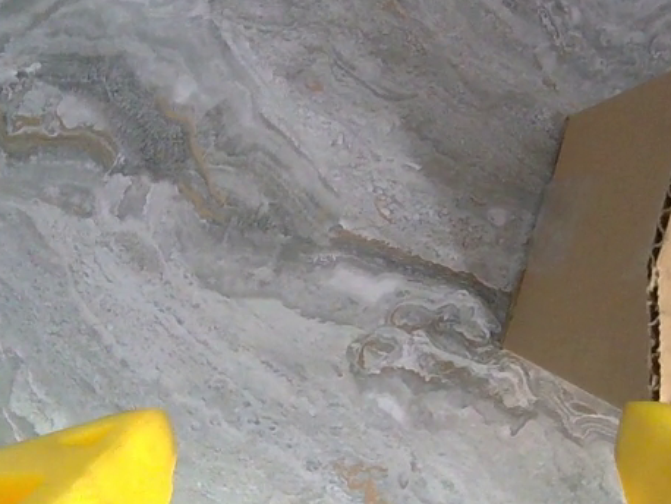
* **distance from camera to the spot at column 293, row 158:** 11.8 inches.
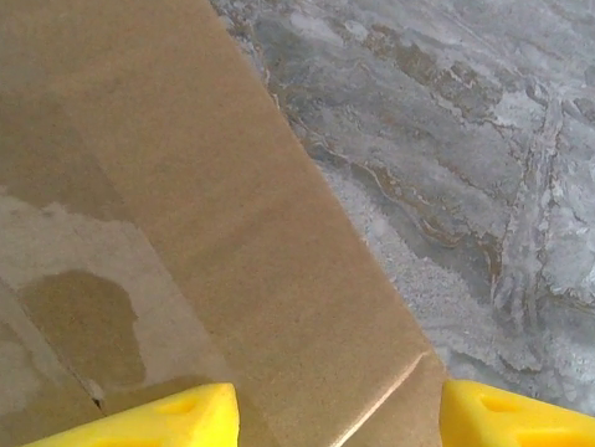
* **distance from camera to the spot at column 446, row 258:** 12.9 inches.
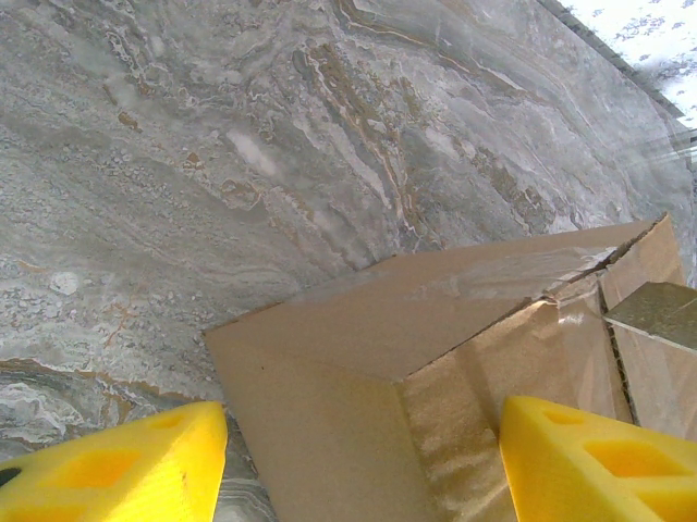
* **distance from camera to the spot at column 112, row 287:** 7.8 inches.
